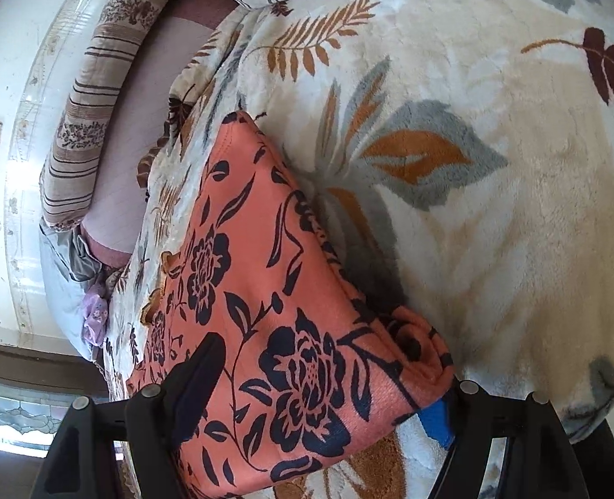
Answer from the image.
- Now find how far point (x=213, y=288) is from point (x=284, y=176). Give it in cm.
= 8.7
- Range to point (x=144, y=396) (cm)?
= 6.6
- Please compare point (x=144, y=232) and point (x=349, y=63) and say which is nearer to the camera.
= point (x=349, y=63)
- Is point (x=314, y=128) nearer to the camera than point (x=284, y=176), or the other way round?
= point (x=284, y=176)
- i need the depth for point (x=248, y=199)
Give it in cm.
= 16.1
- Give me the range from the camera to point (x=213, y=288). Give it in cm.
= 17.1
